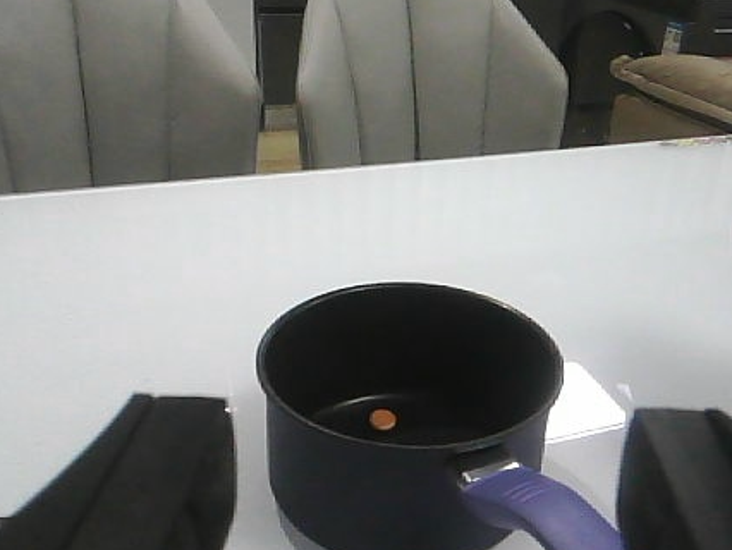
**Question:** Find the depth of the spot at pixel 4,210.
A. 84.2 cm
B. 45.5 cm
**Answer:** A.

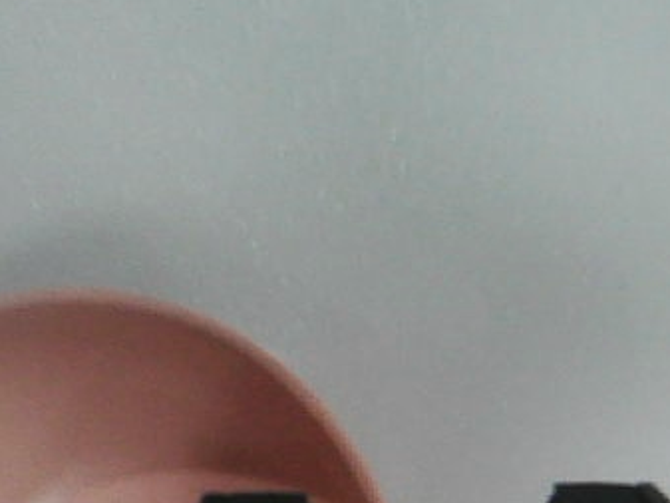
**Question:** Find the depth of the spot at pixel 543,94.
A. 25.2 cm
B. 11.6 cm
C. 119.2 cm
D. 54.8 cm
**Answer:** A.

